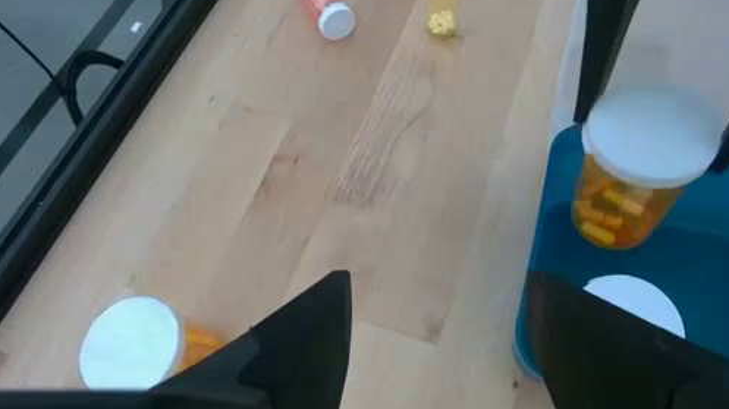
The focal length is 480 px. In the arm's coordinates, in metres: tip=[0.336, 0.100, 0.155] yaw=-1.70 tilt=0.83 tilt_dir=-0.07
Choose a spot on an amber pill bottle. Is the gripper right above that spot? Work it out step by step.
Amber pill bottle: at (631, 176)
Spot straight below the gripper: (438, 386)
Gap right in the image: about 0.068 m
Gap up in the image: about 0.052 m
Image right, in the arm's axes = (cos(yaw), sin(yaw)) = (cos(-1.70), sin(-1.70)) = (-0.129, -0.992)
Image up, in the arm's axes = (-sin(yaw), cos(yaw)) = (0.992, -0.129)
Move = gap right * image right + gap up * image up = 0.068 * (-0.129, -0.992) + 0.052 * (0.992, -0.129) = (0.043, -0.074) m
Target = tip + move = (0.336, 0.100) + (0.043, -0.074) = (0.379, 0.026) m
Distance to move = sqrt(0.043^2 + (-0.074)^2) = 0.086 m
Lined up (within 0.02 m)? 0.086 >= 0.02, so no
